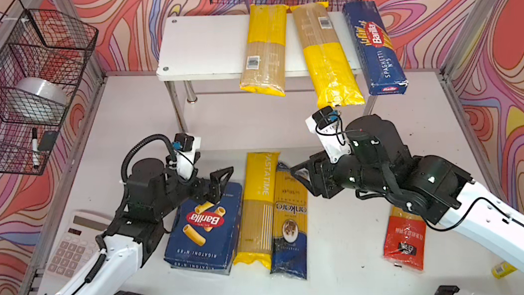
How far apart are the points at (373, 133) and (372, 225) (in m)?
0.485
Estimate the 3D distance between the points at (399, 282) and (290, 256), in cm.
25.4
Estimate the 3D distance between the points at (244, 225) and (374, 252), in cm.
31.2
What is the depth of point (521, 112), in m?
0.927
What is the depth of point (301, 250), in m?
0.848
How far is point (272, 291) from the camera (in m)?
0.805
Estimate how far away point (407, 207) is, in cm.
50.5
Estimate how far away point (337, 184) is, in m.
0.625
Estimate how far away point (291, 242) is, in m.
0.853
